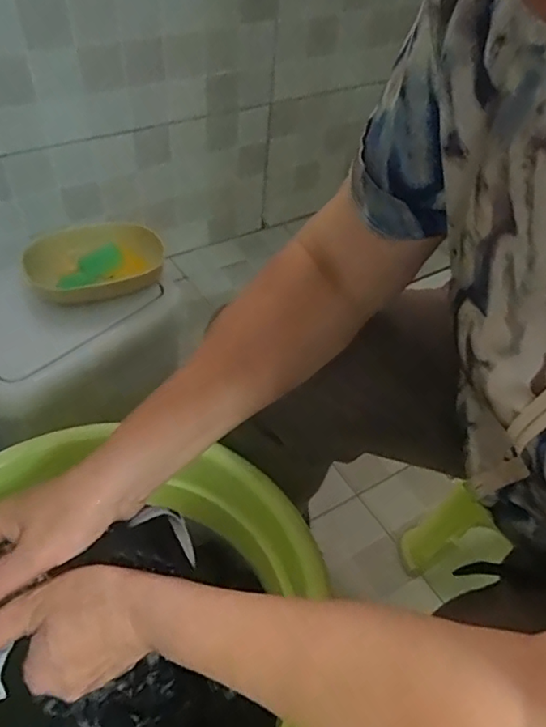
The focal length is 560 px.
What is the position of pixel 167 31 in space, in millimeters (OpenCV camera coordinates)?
(-175, -550, 919)

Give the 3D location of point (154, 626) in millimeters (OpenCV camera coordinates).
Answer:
(-68, 150, 317)

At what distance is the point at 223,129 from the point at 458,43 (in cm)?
90.7

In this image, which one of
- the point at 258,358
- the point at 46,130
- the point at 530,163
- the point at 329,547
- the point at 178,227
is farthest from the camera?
the point at 178,227

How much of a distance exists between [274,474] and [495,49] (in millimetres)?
388

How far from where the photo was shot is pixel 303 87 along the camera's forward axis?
118.0 centimetres

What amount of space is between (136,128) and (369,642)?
0.975m

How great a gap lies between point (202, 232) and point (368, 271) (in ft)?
2.947

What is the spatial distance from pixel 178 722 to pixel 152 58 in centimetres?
94.5

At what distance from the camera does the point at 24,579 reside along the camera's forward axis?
0.343 m

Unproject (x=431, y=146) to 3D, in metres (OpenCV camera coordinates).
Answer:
(0.085, -0.117, 0.300)

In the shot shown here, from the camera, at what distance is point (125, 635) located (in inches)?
12.74

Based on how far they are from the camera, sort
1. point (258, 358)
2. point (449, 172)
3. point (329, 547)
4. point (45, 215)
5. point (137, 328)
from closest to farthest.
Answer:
point (449, 172)
point (258, 358)
point (137, 328)
point (329, 547)
point (45, 215)

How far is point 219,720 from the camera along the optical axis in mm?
461

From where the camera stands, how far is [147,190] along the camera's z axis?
1.094 metres

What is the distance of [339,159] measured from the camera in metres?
1.339

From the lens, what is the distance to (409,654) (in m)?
0.246

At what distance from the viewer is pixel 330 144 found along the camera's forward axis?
130.9cm

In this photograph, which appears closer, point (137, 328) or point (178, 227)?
point (137, 328)

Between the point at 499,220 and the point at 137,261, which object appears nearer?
the point at 499,220

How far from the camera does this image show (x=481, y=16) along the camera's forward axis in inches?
9.91

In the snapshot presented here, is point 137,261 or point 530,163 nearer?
point 530,163

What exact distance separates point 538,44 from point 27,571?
15.30 inches
